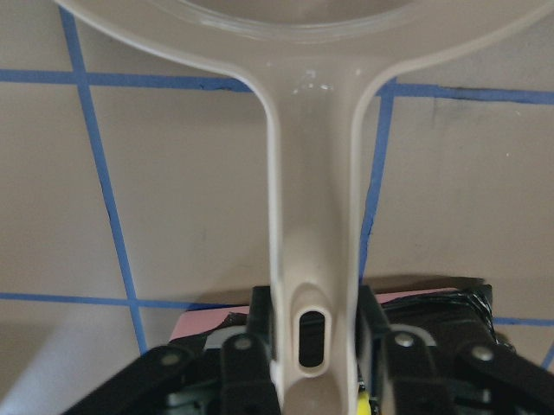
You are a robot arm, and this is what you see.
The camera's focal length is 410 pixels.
Q: What's the z-distance of the point at (415, 51) from the camera? Answer in cm.
A: 15.5 cm
Q: Please tell me whether the point at (258, 71) or the point at (435, 166) is farther from the camera.
A: the point at (435, 166)
Q: Looking at this photo, is the point at (83, 45) farther from the camera than the point at (475, 176)? Write 1 for yes and 0 for no.
A: 0
Q: Taking the point at (296, 60) as the reference, how far behind it is the point at (195, 149) in depth? Answer in cm.
A: 17.9 cm
Q: How far is the point at (258, 71) to the point at (296, 60)? Answer in cm.
A: 1.6 cm
Q: Checking: how far is the point at (415, 51) from the point at (195, 149)? Answer in cm.
A: 22.3 cm
